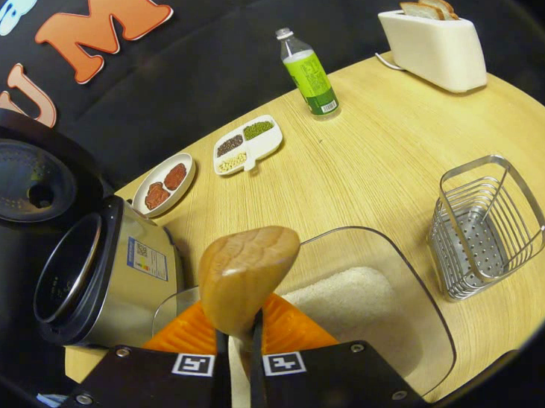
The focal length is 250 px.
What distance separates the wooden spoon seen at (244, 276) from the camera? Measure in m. 0.084
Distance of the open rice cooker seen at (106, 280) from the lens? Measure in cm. 17.3
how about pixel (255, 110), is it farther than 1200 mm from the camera no
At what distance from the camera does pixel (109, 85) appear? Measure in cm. 47.0
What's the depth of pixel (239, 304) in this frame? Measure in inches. 3.5
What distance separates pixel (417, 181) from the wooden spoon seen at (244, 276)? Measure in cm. 27.9
